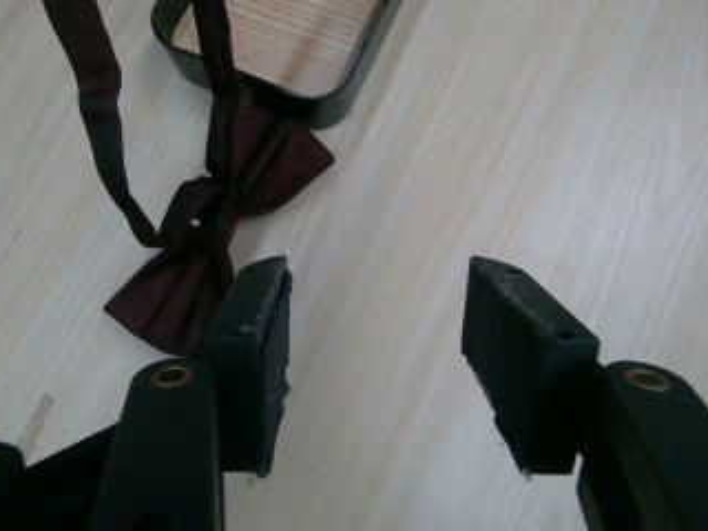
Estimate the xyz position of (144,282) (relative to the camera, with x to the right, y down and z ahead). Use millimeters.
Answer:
(-91, 7, 206)

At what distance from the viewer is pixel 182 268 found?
0.682 feet

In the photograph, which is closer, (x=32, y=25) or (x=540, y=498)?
(x=540, y=498)

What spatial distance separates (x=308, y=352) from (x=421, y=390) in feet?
0.173

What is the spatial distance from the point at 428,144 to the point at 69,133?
180mm

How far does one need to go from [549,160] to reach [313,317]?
0.138 metres

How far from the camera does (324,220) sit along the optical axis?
0.749ft

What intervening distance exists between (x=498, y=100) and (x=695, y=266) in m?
0.121

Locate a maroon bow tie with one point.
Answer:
(222, 222)

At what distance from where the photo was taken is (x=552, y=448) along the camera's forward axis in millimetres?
78

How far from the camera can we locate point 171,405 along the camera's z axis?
0.062 m

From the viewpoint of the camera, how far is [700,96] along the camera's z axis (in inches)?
9.65

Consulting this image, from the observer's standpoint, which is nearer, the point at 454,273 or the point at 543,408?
the point at 543,408

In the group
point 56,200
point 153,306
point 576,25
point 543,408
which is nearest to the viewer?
point 543,408

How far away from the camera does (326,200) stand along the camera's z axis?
9.07 inches

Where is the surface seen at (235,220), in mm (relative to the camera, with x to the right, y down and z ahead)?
(-54, -21, 217)

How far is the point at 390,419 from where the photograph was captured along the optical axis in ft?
0.692

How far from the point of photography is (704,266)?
0.747ft
